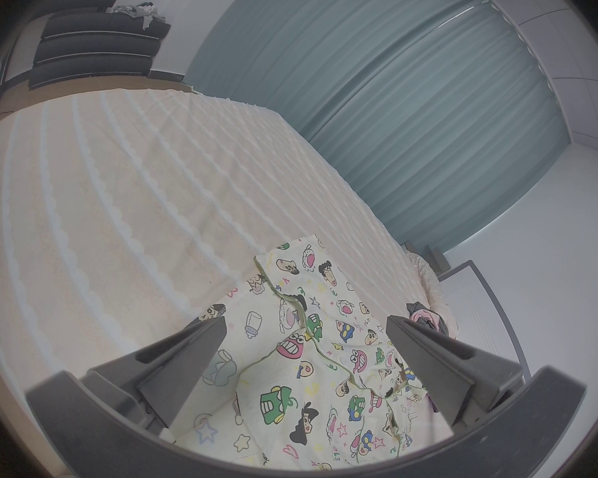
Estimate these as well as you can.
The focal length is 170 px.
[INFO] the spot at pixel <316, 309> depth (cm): 30.4
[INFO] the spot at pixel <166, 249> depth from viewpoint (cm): 19.2
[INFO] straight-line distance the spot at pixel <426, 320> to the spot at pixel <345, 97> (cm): 152.8
